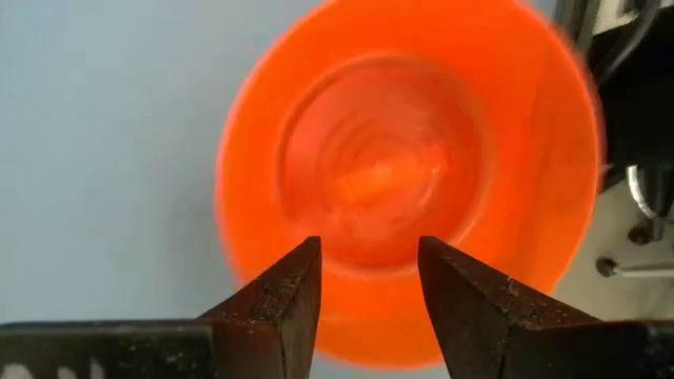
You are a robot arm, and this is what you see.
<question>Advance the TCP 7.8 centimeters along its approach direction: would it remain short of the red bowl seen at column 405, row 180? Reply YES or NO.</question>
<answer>NO</answer>
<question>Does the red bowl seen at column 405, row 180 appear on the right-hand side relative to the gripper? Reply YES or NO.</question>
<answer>YES</answer>
